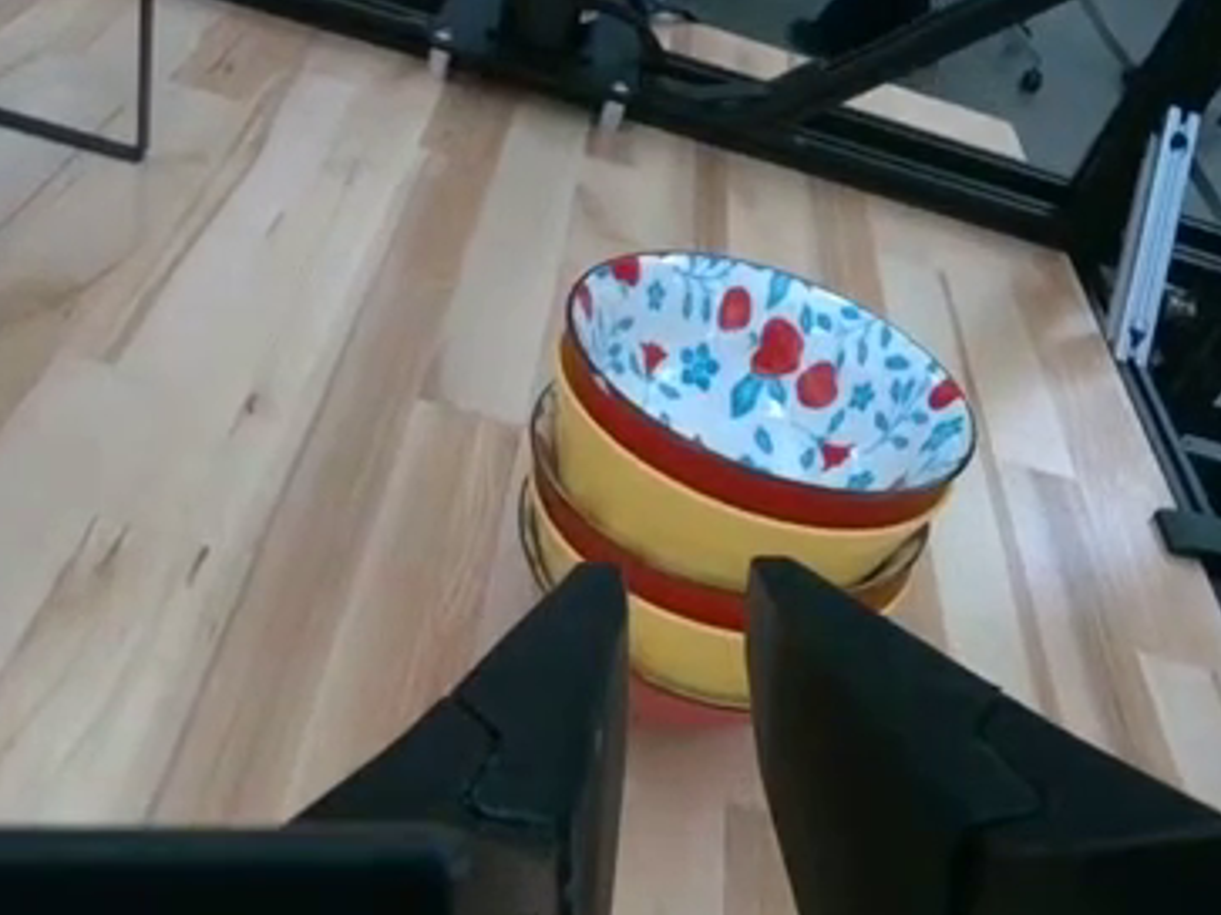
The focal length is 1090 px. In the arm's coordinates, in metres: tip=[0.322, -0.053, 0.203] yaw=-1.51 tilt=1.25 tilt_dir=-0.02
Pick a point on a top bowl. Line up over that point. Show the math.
Top bowl: at (741, 375)
Where the gripper would land: below the picture
Gap right in the picture ≈ 0.065 m
Gap up in the picture ≈ 0.218 m
Picture right, in the arm's axes = (cos(yaw), sin(yaw)) = (cos(-1.51), sin(-1.51)) = (0.061, -0.998)
Picture up, in the arm's axes = (-sin(yaw), cos(yaw)) = (0.998, 0.061)
Move = gap right × picture right + gap up × picture up = 0.065 × (0.061, -0.998) + 0.218 × (0.998, 0.061) = (0.222, -0.052) m
Target = tip + move = (0.322, -0.053) + (0.222, -0.052) = (0.544, -0.105) m
Distance to move = √(0.222² + (-0.052)²) = 0.228 m
Lined up before moving (within 0.02 m)? 0.228 ≥ 0.02, so no
